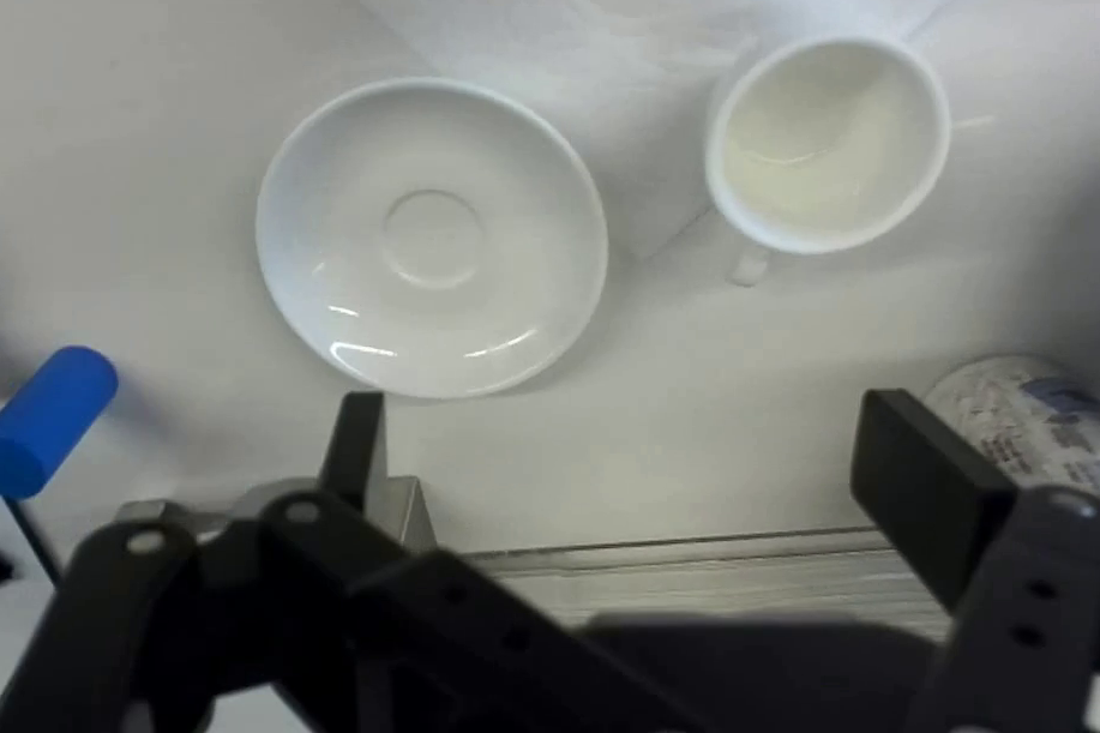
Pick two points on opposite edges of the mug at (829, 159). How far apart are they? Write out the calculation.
Physical size ≈ 6.9 cm
Edge pixels: (806, 46), (848, 248)
Size in the image = √((848 − 806)² + (248 − 46)²) = 206 px
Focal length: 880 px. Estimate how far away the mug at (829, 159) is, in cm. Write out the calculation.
Depth = focal length × physical size / size in the image = 880 × 6.9 / 206 = 29.5 cm
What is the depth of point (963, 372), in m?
0.32
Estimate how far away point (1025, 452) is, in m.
0.27
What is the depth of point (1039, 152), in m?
0.29
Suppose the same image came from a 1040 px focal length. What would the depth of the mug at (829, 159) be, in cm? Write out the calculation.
Depth = focal length × physical size / size in the image = 1040 × 6.9 / 206 = 34.8 cm
